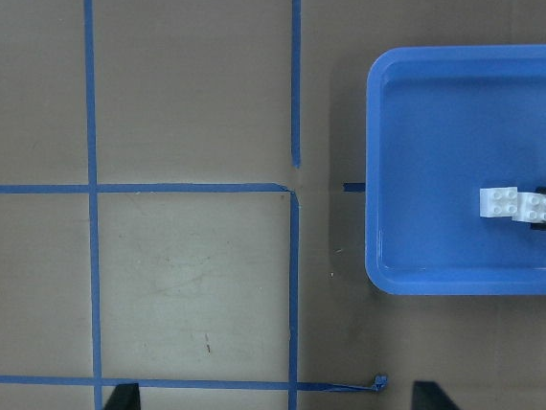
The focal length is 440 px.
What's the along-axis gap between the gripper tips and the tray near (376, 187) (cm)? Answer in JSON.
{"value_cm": 33.5}
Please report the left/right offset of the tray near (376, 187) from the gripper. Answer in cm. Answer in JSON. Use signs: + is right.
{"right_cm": 13.0}
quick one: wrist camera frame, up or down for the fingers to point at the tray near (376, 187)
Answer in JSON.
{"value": "up"}
